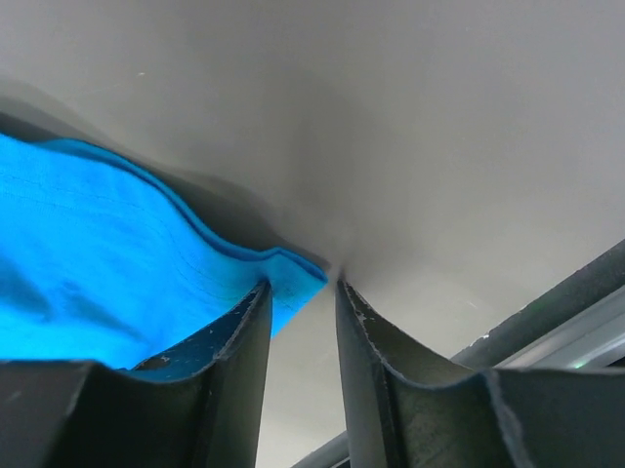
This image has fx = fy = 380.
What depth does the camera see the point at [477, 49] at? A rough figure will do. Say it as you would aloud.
ten centimetres
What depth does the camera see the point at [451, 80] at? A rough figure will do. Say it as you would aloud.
ten centimetres
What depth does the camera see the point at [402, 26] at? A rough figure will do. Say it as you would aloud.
ten centimetres
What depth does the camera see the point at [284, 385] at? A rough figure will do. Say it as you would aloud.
nineteen centimetres
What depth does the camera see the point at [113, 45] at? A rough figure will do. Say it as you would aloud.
eleven centimetres
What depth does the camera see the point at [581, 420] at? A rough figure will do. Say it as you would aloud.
three centimetres
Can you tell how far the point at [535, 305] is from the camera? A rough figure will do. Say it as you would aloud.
sixteen centimetres
